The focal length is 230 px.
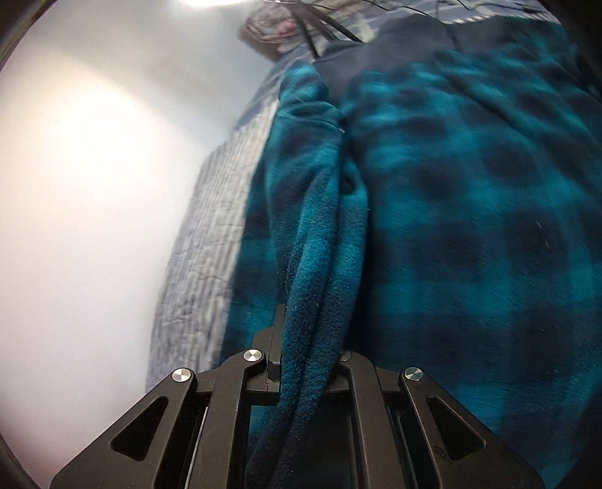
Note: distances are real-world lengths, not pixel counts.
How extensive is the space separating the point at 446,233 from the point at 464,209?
2.1 centimetres

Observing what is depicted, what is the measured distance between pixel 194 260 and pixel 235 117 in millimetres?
558

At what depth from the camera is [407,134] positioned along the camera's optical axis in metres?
0.15

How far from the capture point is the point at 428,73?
0.520 ft

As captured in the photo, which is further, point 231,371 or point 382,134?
point 382,134

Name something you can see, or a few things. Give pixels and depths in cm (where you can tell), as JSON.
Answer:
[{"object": "garment", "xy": [470, 225], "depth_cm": 10.4}, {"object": "pale wall", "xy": [94, 187]}]

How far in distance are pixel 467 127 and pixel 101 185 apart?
2.058 feet

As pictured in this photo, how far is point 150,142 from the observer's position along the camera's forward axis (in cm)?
46.8

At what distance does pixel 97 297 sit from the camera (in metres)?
0.36

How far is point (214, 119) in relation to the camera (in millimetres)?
611

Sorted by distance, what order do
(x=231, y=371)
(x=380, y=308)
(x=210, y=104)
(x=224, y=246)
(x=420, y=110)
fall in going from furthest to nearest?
(x=210, y=104) > (x=224, y=246) > (x=420, y=110) > (x=380, y=308) > (x=231, y=371)

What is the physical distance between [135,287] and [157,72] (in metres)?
0.62

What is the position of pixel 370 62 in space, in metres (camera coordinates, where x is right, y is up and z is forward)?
(0.099, 0.244, 0.218)

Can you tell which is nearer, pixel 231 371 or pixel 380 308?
pixel 231 371

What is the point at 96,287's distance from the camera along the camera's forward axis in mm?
363

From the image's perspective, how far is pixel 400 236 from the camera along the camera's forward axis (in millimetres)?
124

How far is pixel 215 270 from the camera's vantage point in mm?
283

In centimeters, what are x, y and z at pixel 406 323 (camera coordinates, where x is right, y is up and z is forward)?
(5.8, -3.8, 10.5)
